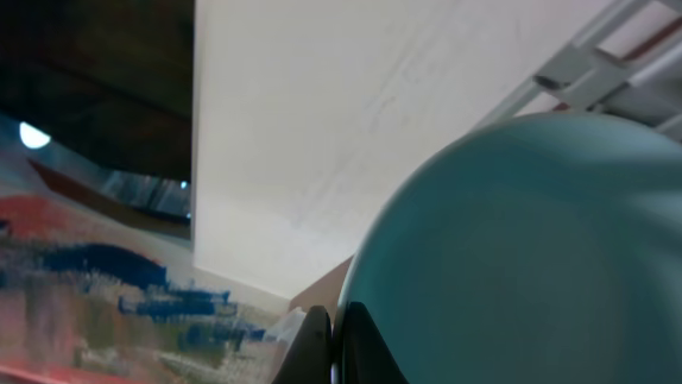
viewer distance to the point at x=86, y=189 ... 124.0 cm.
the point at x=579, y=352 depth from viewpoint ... 13.6 cm.
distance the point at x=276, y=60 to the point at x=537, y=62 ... 25.7 cm.
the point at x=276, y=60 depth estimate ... 41.6 cm.
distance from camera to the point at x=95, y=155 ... 128.5 cm.
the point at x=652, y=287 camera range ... 13.5 cm.
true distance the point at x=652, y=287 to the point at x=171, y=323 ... 128.8 cm.
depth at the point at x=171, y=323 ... 118.9 cm.
